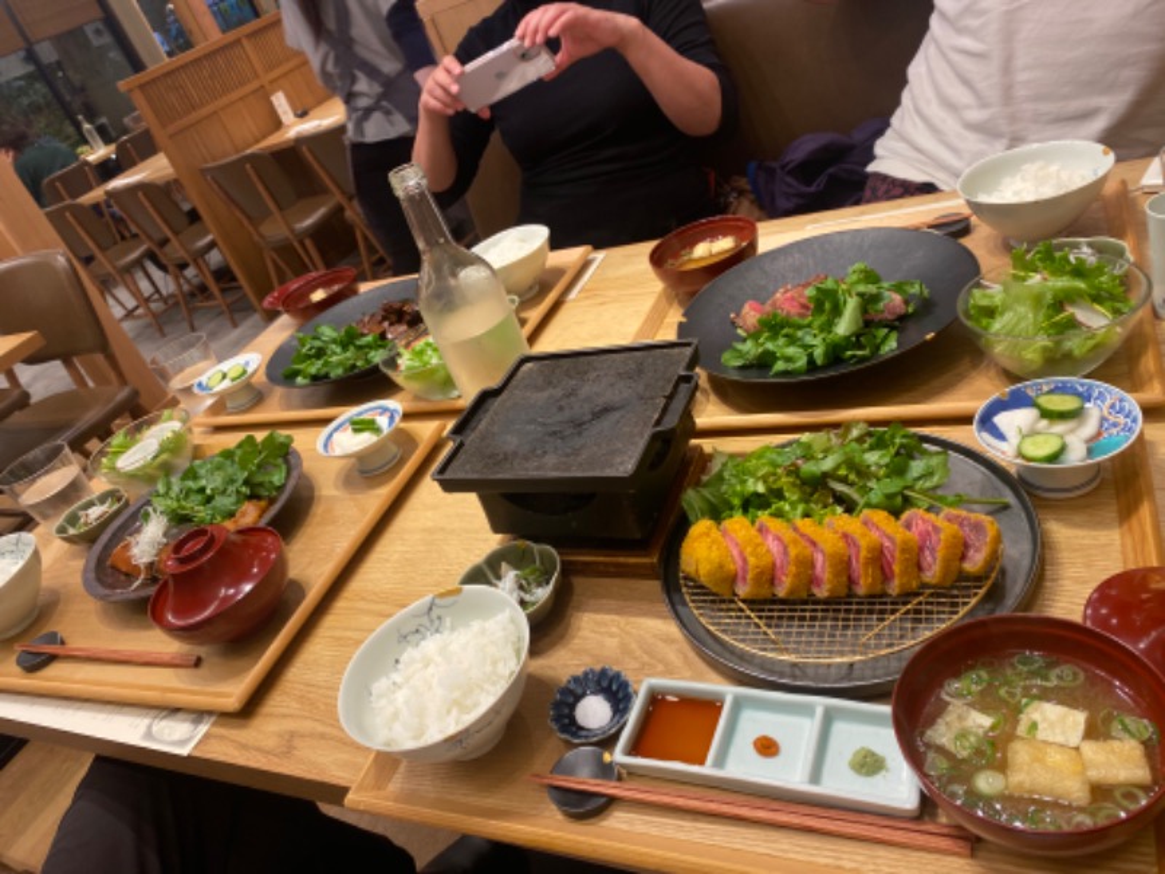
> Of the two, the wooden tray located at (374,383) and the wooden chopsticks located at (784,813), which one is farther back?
the wooden tray
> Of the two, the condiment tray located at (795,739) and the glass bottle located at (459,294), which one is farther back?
the glass bottle
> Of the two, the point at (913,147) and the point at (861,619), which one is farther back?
the point at (913,147)
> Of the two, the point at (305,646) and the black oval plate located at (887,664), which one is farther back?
the point at (305,646)
